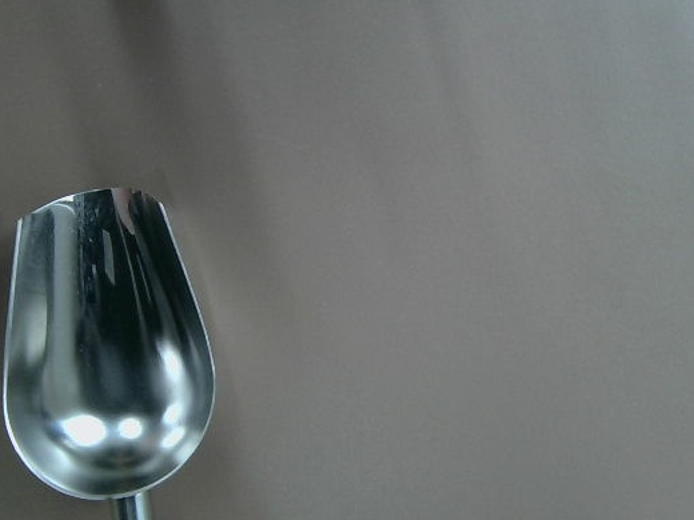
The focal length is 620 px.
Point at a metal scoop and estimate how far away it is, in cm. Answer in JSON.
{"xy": [108, 367], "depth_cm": 30.7}
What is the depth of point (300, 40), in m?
0.33
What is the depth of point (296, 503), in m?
0.34
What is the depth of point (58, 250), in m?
0.31
